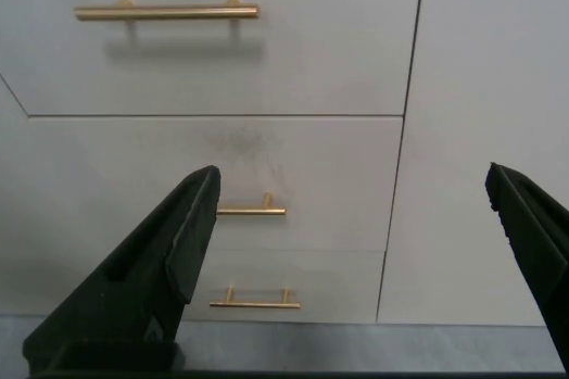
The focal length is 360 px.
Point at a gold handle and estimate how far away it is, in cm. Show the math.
Location: (236, 10)
Edges: (74, 10), (258, 8)
Size in pixels = sqrt((258 - 74)^2 + (10 - 8)^2) = 184 px
Real size: about 14.0 cm
Depth = focal length * real size / size in pixels = 360 * 14.0 / 184 = 27.4 cm
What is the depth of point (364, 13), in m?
0.288
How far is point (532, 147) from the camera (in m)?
0.374
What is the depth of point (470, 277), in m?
0.549
